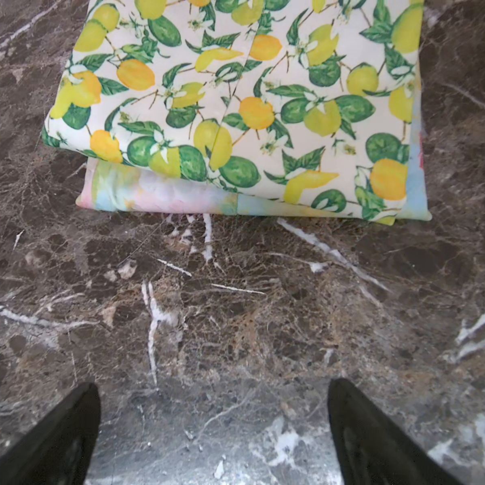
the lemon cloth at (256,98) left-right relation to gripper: right
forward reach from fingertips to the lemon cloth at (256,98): 13 cm
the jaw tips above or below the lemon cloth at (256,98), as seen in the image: below
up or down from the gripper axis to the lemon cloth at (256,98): up
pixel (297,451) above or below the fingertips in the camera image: below
